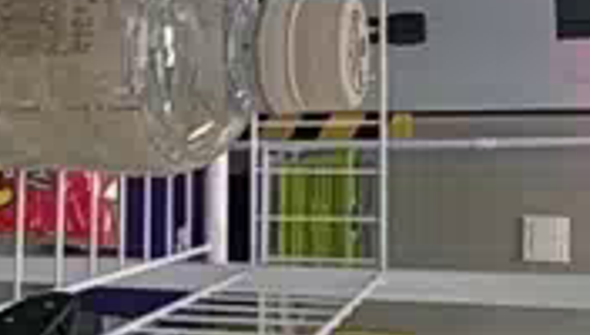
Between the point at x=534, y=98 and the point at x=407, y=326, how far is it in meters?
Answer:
0.73 m.
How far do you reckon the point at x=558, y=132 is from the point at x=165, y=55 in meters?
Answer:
1.96 m.
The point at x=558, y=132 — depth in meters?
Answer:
1.98 m.
